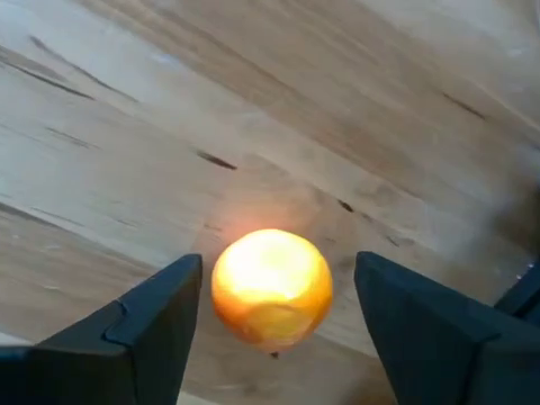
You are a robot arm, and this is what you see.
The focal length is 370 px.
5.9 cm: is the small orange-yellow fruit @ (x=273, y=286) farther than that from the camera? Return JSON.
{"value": true}
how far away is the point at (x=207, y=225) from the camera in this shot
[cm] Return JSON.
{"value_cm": 10.1}
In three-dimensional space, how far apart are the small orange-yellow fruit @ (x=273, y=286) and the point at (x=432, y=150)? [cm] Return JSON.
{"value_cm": 5.5}
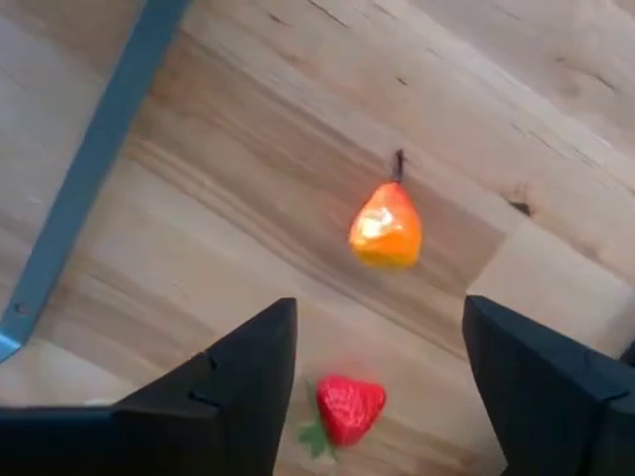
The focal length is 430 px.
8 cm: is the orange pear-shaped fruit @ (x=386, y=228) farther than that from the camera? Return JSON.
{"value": true}
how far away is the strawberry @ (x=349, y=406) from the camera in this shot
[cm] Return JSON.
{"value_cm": 20.0}
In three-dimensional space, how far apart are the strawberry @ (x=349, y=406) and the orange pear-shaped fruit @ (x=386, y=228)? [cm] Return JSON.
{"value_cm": 8.8}
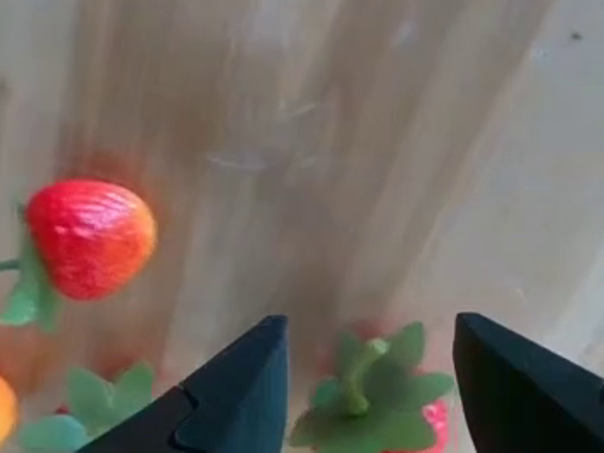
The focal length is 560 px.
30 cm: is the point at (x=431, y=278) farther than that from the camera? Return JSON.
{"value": false}
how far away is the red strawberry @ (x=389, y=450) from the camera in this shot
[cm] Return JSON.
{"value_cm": 11.2}
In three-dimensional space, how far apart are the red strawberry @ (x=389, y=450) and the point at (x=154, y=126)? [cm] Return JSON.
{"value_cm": 8.2}
